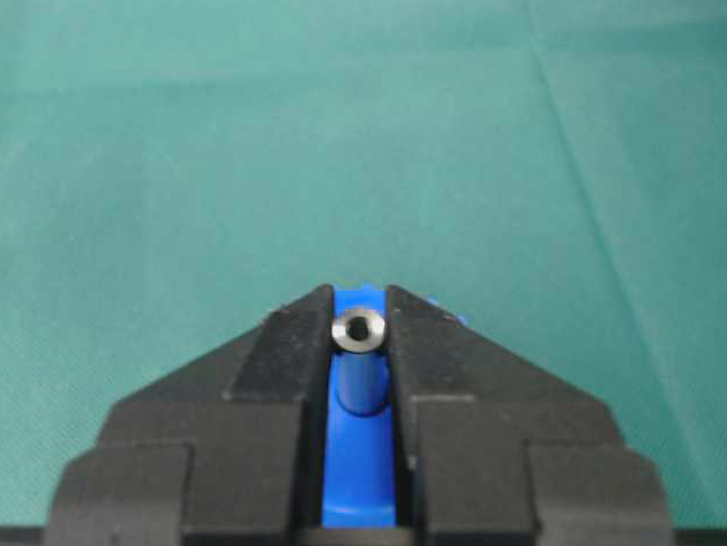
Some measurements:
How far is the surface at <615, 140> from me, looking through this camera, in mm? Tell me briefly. It's 284 millimetres away.
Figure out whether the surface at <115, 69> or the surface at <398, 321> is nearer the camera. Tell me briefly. Looks like the surface at <398, 321>.
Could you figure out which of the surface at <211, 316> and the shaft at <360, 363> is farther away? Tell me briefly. The surface at <211, 316>, I'd say.
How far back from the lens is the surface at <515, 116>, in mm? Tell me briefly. That's 291 millimetres.
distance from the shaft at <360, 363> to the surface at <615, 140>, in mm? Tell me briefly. Estimated: 184 millimetres.
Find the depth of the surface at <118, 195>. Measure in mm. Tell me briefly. 270 millimetres or so.
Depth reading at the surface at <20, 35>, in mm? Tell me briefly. Maybe 317 millimetres.
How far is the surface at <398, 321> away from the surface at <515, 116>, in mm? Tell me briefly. Around 183 millimetres.
